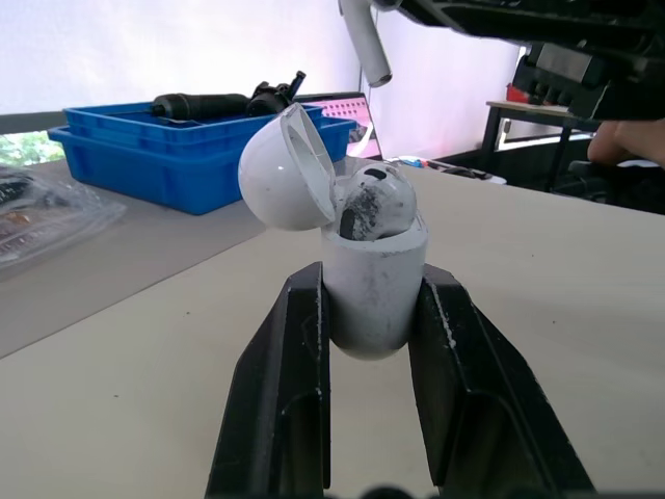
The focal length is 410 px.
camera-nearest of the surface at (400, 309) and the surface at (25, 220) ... the surface at (400, 309)
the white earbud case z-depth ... 73 millimeters
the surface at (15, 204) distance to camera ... 311 millimeters
